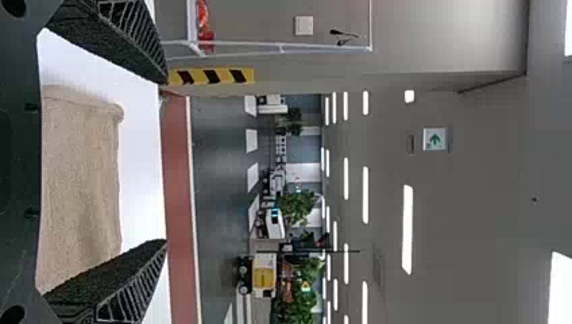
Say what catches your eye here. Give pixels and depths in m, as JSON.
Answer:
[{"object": "towel", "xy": [81, 182], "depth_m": 0.357}]

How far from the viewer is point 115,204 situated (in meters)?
0.417

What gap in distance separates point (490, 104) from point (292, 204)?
7.496 metres

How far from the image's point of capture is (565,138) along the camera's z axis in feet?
5.689

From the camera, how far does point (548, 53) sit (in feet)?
6.029

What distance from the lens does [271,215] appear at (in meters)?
7.722

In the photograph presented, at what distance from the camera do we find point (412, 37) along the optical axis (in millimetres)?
2004

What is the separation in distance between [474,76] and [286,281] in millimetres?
11499

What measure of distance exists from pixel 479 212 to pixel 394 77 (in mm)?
1466

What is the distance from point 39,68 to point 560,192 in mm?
2454

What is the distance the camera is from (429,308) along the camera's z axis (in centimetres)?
355.4

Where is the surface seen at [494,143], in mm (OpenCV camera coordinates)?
(1692, -138, 2353)

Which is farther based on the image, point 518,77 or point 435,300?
point 435,300

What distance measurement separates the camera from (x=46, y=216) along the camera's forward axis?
30.9 cm

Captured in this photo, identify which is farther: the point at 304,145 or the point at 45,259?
the point at 304,145

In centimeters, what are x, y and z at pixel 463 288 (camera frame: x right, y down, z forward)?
(172.7, 124.2, 281.9)

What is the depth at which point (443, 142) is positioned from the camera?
2990 mm

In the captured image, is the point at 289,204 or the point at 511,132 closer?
the point at 511,132
